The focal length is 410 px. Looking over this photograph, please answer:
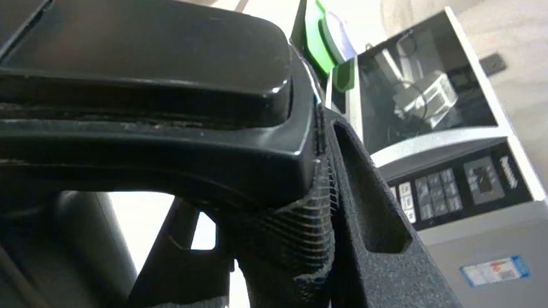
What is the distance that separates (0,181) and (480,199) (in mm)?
493

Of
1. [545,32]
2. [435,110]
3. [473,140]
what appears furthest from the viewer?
[545,32]

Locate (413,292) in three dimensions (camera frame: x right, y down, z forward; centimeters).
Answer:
(2.3, 2.3, 7.2)

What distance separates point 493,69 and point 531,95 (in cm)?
15.6

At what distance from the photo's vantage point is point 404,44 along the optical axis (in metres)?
0.757

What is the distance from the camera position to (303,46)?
0.869 metres

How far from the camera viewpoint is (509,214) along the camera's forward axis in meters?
0.449

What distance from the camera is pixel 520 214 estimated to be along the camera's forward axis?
447 mm

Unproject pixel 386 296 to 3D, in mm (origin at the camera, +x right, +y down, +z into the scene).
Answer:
(18, 24, 70)

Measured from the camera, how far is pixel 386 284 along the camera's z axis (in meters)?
0.073

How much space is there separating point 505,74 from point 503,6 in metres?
0.301

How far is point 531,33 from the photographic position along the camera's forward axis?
107.8cm

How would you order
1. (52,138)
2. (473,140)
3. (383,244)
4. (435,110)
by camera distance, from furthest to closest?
1. (435,110)
2. (473,140)
3. (383,244)
4. (52,138)

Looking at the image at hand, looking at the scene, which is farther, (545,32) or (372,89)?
(545,32)

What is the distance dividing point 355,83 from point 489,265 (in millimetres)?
395

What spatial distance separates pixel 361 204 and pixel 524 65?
3.700 ft

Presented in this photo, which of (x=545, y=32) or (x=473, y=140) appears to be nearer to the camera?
(x=473, y=140)

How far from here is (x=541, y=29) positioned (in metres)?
1.063

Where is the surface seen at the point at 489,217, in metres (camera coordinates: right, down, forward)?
(0.228, 0.067, 0.458)

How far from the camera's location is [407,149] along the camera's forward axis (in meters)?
0.556

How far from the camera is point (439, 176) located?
52.2cm

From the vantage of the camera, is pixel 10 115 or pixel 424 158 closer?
pixel 10 115

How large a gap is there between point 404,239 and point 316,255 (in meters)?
0.019
